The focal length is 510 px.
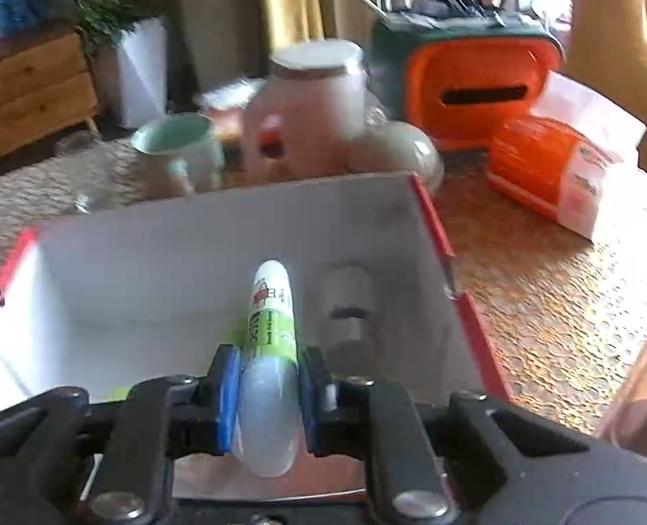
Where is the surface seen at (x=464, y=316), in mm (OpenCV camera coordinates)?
(67, 26, 238)

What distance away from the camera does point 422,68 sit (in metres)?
0.458

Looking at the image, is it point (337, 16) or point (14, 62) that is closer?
point (14, 62)

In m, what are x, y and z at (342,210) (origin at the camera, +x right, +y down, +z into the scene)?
(0.013, -0.034, 0.342)

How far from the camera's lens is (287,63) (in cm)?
43.9

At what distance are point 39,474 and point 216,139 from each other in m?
0.459

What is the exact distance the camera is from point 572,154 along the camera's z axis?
0.405 meters

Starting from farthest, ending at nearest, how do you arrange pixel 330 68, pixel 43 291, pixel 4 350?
pixel 330 68 > pixel 43 291 > pixel 4 350

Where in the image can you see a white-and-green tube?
(272, 312)

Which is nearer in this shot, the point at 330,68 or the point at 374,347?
the point at 374,347

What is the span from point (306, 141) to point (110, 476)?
1.444ft

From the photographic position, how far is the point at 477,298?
383 mm

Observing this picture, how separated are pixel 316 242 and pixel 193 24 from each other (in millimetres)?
1626

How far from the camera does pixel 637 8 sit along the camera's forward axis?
67.9cm

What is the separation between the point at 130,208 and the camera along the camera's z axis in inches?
12.78

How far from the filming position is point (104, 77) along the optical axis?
63.66 inches

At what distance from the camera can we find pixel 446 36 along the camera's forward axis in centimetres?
44.0

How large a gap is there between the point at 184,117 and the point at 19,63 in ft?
4.228
